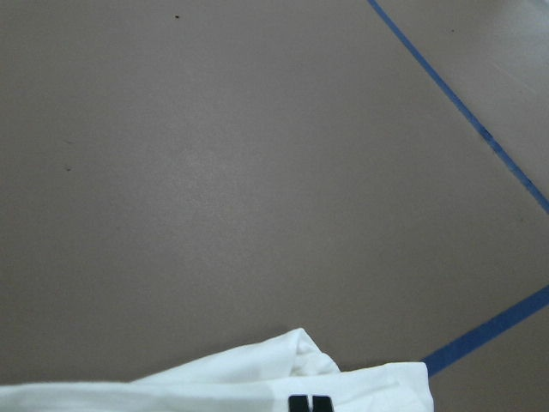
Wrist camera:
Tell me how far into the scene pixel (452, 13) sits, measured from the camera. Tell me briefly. The camera is 18.1 inches from pixel (452, 13).
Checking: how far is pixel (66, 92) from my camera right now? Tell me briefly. About 10.4 inches.
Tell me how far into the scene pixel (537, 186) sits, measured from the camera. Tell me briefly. That's 12.8 inches.
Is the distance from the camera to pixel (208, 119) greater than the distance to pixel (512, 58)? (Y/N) N
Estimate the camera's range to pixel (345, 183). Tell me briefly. Depth: 11.0 inches.
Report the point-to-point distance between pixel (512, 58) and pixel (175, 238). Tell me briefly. Looks like 16.5 inches.
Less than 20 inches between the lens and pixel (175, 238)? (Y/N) Y
